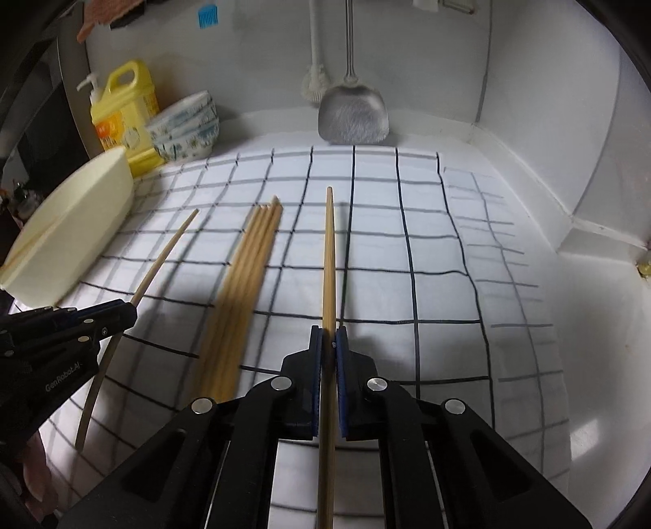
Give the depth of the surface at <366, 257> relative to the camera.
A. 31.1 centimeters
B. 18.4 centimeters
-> B
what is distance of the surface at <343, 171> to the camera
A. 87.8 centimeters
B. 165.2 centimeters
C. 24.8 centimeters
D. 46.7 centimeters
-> C
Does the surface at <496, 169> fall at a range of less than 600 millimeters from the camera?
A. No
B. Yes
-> B
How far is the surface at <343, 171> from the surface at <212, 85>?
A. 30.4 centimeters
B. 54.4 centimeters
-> A
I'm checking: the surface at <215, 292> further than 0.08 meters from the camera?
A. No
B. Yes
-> B
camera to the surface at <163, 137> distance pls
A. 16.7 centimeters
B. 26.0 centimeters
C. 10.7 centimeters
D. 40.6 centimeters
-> B
